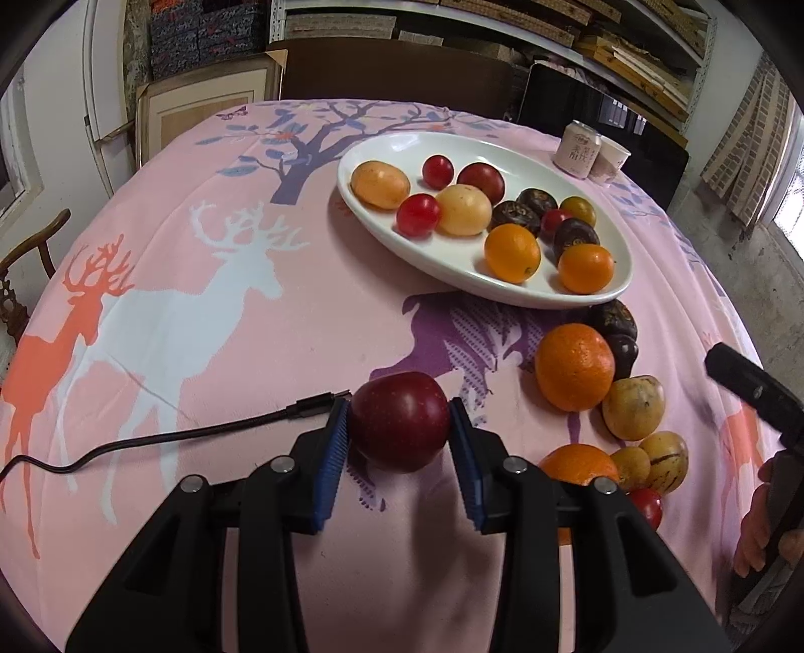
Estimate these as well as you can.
Prompt: Suppose the camera were aimed squarely at the big orange at 574,366. Which way, left or right, should it pan to center the dark red apple at 400,421?
Response: left

Prompt: Which way do you tap the dark purple fruit at 613,319, left or right in this view, to open the gap between it and the dark red apple at 400,421?
Response: right

Prompt: In a depth map coloured red for near and blue for far, would the dark purple fruit at 613,319 be redder than the dark red apple at 400,421?
Response: no

Prompt: If this photo were flipped top to bottom, which half would the dark purple fruit at 613,319 appear in, left or right?
Response: right

